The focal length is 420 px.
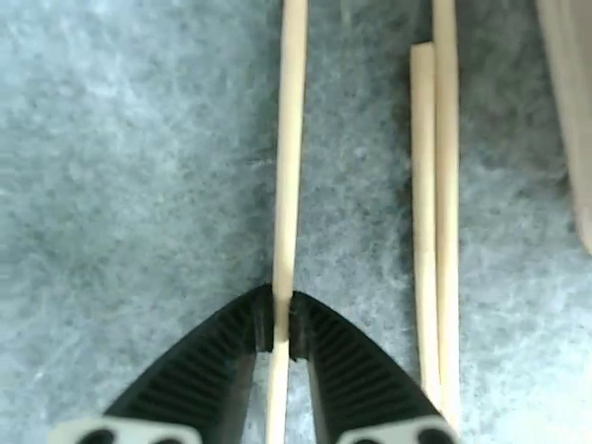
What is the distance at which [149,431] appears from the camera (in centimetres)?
7.2

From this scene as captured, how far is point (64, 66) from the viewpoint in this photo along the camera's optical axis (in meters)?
0.101

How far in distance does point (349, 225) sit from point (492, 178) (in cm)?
4.2

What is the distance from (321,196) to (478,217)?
0.046 metres

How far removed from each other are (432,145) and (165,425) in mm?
88

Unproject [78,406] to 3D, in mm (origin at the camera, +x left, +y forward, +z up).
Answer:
(72, 131, -58)

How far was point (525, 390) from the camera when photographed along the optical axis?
141 mm

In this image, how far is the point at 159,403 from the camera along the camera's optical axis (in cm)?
8.2

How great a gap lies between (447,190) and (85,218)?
9.8cm

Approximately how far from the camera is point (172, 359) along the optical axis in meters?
0.092

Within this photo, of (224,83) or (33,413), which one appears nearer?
(224,83)

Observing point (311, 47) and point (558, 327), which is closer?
point (311, 47)

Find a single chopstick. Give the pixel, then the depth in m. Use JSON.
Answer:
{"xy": [293, 139], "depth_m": 0.107}

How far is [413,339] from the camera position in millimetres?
132

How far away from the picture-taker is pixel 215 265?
120 mm

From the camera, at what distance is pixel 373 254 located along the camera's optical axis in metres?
0.122

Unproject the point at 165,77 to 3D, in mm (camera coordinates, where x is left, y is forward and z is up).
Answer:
(35, 103, 36)
